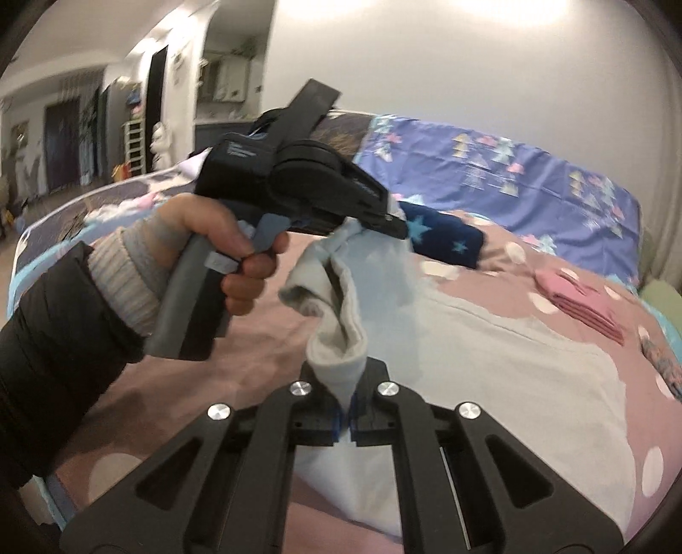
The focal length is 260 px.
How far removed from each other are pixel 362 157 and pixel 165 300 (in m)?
1.151

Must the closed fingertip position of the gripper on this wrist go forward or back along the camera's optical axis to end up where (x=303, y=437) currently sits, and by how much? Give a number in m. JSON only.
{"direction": "back", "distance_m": 0.061}

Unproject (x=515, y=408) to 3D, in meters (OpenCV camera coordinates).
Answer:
(0.165, 0.132, 0.182)

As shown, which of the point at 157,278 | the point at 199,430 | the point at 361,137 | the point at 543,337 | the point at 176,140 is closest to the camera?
the point at 199,430

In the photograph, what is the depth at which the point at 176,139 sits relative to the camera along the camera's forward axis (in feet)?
7.854

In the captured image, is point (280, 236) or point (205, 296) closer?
point (205, 296)

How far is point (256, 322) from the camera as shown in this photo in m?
0.267

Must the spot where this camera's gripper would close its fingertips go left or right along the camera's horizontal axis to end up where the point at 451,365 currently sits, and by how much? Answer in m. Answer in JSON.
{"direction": "right", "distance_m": 0.109}

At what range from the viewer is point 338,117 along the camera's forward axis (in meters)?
1.236

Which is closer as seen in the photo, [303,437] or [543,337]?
[303,437]

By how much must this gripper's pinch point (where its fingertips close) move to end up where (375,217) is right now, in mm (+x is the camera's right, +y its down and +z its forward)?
(23, -74, 53)

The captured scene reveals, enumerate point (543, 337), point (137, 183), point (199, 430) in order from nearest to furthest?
point (199, 430) < point (543, 337) < point (137, 183)

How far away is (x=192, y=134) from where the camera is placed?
2348 mm

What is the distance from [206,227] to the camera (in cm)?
13.4

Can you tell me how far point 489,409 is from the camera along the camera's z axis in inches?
7.33

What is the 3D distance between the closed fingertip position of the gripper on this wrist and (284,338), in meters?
0.139

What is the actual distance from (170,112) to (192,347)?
3593mm

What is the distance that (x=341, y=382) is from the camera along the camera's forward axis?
0.082 metres

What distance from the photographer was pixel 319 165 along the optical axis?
0.134m

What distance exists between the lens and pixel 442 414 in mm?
70

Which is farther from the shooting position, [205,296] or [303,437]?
[205,296]

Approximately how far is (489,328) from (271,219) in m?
0.285

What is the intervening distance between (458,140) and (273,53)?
62.41 inches

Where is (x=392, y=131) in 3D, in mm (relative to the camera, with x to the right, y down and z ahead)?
(243, -664, 1119)

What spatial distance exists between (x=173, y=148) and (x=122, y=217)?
9.465 ft

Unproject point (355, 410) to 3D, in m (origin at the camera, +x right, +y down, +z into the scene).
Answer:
(0.004, 0.046, 0.077)
